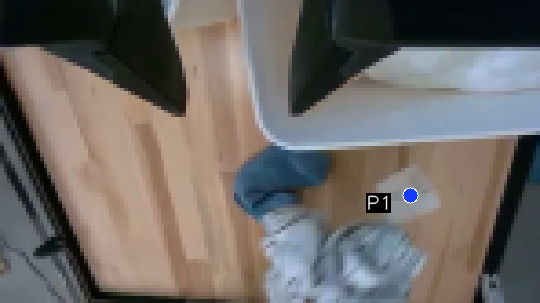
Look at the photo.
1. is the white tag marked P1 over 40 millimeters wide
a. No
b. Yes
b.
